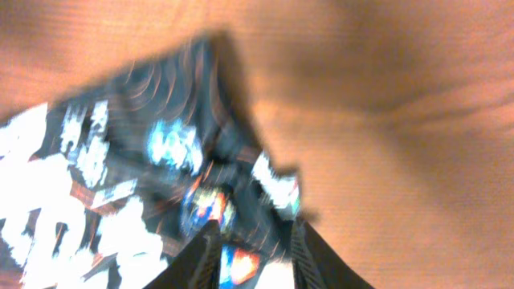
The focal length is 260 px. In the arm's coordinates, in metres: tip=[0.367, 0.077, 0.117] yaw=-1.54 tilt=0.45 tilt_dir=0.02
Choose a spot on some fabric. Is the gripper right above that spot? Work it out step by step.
Fabric: at (129, 159)
Going straight down, the gripper lands at: (254, 187)
Offset right in the image ~ -0.106 m
Offset up in the image ~ 0.023 m
Image right, in the arm's axes = (cos(yaw), sin(yaw)) = (cos(-1.54), sin(-1.54)) = (0.031, -1.000)
Image up, in the arm's axes = (-sin(yaw), cos(yaw)) = (1.000, 0.031)
Move = offset right * image right + offset up * image up = -0.106 * (0.031, -1.000) + 0.023 * (1.000, 0.031) = (0.020, 0.107) m
New position = tip + move = (0.367, 0.077) + (0.020, 0.107) = (0.387, 0.184) m
Length of the move = sqrt(0.020**2 + 0.107**2) = 0.109 m
Lined up (within 0.02 m)? 0.109 >= 0.02, so no
